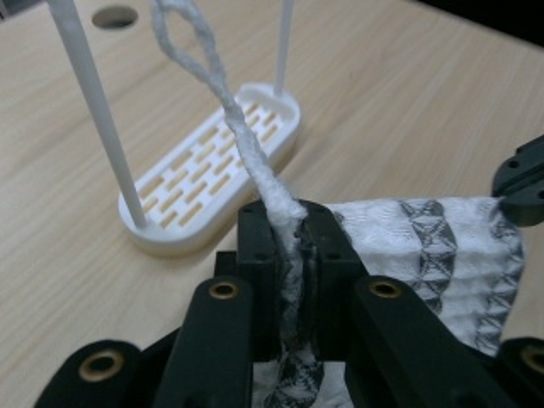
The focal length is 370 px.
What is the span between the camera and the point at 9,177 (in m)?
0.26

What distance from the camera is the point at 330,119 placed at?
1.075ft

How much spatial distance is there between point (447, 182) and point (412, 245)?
221mm

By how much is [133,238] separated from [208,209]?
5.2cm

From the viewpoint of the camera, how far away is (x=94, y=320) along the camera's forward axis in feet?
0.70

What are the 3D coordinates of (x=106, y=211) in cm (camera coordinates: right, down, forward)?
(-11.8, 0.5, 25.6)

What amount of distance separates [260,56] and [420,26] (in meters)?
0.19

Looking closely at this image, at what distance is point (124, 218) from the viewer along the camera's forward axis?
227mm

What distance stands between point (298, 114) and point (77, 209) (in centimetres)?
17.9

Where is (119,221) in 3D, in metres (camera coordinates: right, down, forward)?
(-0.107, 0.013, 0.253)

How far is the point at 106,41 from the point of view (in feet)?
1.19

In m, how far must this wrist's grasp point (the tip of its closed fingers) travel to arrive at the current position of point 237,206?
0.15

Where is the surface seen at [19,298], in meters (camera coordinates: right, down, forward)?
(-0.155, 0.058, 0.217)

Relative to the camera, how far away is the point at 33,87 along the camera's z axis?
32.0cm

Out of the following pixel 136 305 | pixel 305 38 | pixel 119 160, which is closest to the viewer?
pixel 119 160

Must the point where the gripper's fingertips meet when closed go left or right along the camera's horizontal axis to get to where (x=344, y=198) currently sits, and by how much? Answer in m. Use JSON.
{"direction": "right", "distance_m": 0.051}

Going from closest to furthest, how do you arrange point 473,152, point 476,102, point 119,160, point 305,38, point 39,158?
point 119,160, point 39,158, point 473,152, point 476,102, point 305,38

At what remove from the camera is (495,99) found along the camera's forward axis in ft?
1.19

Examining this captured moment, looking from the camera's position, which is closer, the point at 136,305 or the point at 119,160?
the point at 119,160

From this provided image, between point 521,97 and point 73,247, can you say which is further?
point 521,97

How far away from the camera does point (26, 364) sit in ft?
0.65

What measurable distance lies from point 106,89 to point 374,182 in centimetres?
24.8

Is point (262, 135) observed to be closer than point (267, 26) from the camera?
Yes

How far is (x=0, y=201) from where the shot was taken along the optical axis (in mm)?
253

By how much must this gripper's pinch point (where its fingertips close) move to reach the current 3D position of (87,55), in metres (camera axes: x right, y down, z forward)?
(-0.066, -0.059, 0.009)

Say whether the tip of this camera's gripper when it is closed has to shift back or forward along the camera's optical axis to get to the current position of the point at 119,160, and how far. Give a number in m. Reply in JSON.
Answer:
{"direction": "forward", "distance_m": 0.054}

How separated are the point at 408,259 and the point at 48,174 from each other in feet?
0.88
